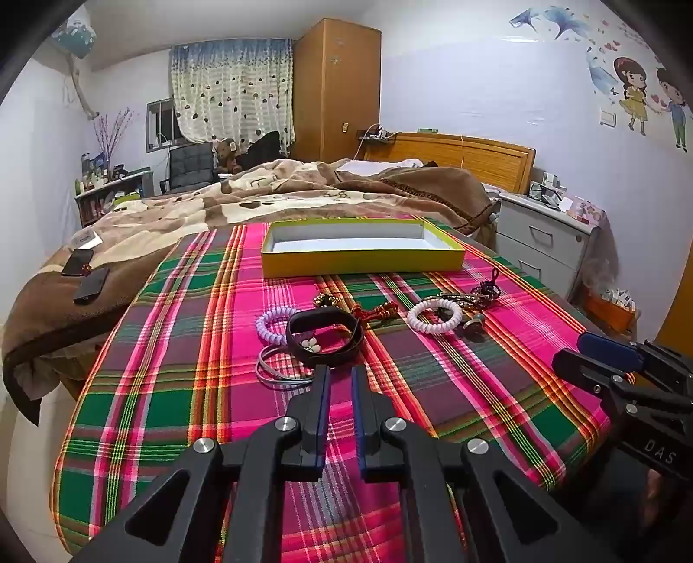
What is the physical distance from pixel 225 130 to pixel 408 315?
2774 mm

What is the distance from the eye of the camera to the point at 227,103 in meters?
1.889

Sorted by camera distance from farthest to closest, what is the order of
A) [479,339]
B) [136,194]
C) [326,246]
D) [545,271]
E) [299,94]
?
[299,94] > [136,194] > [545,271] > [326,246] > [479,339]

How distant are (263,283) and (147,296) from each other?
15.9 centimetres

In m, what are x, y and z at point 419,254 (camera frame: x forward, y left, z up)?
(0.339, -0.101, 0.064)

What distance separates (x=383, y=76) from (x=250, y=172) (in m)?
1.555

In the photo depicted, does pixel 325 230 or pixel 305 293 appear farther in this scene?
pixel 325 230

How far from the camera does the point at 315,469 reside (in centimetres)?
6.6

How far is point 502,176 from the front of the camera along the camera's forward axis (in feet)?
3.657

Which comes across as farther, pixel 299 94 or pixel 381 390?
pixel 299 94

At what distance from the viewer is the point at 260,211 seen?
81.4 centimetres

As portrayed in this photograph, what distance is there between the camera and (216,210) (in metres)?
0.829

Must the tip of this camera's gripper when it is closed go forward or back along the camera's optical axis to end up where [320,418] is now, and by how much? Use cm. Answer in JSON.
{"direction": "back", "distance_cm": 4.7}

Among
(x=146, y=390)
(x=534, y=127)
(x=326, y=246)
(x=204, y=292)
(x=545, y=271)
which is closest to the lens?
(x=146, y=390)

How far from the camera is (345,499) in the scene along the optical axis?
4.55 inches

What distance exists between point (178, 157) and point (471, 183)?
2478mm

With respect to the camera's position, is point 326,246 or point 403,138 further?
point 403,138

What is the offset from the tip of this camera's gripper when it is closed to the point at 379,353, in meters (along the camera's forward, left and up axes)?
(0.088, -0.030, -0.007)

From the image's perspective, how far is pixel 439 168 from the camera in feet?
3.270

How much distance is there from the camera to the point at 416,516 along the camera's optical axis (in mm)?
44

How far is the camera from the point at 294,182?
3.836ft

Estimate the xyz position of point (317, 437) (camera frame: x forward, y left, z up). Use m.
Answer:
(0.074, 0.008, -0.041)

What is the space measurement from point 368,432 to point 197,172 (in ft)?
8.868

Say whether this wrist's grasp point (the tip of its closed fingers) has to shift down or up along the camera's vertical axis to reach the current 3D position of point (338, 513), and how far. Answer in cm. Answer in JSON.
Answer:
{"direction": "down", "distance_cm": 7.7}

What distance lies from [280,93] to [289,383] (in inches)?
116.02

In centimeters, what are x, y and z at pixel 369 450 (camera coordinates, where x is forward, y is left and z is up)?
(7.2, -0.8, -4.5)

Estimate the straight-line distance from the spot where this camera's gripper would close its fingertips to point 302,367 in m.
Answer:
0.081
